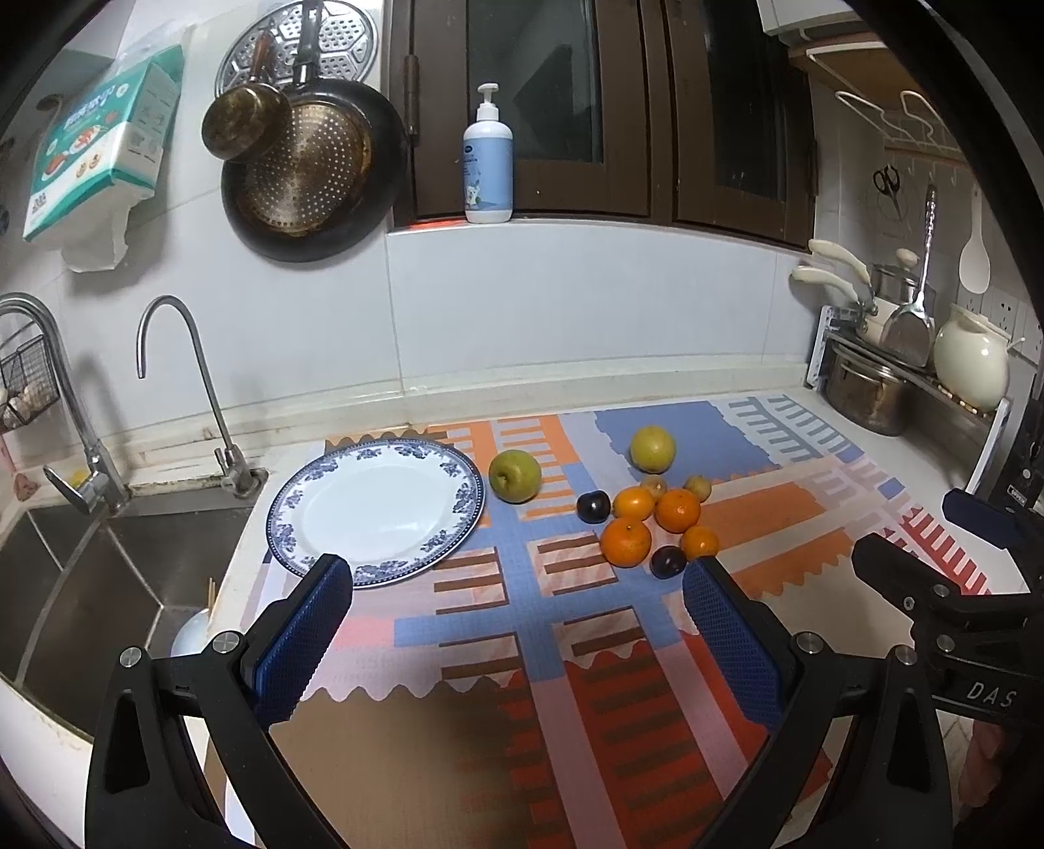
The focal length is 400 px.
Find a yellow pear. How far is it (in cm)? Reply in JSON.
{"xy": [651, 448], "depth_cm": 39.2}
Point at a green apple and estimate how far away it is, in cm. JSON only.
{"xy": [515, 475], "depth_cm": 35.7}
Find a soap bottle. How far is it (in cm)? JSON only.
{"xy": [488, 167], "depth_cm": 38.5}
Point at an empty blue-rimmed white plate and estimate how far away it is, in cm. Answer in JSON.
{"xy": [374, 561], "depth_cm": 30.5}
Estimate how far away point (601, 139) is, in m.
0.440
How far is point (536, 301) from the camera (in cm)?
47.9
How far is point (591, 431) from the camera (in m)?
0.489
